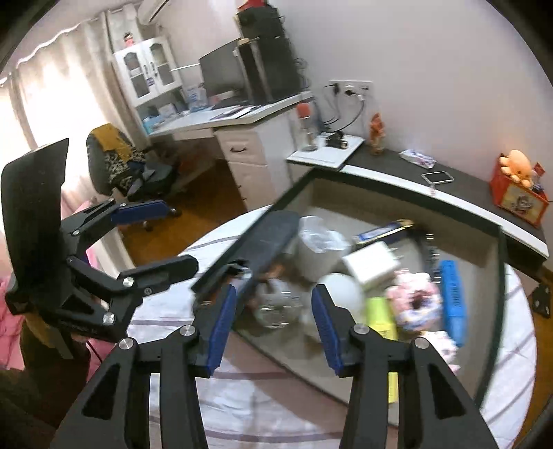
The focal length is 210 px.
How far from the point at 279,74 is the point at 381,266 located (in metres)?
1.098

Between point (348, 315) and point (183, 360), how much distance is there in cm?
7.1

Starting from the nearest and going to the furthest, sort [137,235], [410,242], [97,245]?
[410,242]
[97,245]
[137,235]

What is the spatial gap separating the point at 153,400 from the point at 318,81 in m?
1.418

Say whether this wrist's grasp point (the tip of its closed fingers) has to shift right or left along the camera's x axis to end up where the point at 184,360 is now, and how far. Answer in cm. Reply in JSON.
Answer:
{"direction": "left", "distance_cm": 3.2}

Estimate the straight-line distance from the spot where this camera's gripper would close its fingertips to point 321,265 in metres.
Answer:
0.090

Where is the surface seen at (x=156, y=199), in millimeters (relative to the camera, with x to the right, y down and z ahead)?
(-1007, -325, 1649)

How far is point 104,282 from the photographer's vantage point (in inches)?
3.80

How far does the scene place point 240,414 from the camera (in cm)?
14.4

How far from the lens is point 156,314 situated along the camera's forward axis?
241mm

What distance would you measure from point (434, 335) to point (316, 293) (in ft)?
0.429

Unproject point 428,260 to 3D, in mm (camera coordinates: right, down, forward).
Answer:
(179, 28, 196)

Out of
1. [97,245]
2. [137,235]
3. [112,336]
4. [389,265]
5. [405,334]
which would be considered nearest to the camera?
[112,336]

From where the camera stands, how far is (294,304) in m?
0.186

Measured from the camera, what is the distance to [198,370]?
0.209ft

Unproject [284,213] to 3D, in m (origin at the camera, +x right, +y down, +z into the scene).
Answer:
(0.013, -0.026, 0.234)

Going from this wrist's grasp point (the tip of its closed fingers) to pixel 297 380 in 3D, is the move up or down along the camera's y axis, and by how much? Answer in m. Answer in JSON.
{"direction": "down", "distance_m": 0.093}

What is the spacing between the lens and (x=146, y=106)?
5.204ft

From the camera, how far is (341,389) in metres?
0.143

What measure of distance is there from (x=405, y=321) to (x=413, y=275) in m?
0.046

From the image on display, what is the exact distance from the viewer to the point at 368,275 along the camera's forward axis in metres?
0.191

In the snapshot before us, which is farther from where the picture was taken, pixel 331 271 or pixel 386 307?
pixel 331 271

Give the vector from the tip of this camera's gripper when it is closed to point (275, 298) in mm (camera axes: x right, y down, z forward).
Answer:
(2, 15, 42)

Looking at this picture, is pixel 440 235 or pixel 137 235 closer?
pixel 440 235

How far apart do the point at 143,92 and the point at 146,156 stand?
68.1 cm

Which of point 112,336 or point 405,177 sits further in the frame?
point 405,177

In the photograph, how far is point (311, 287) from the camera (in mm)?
222
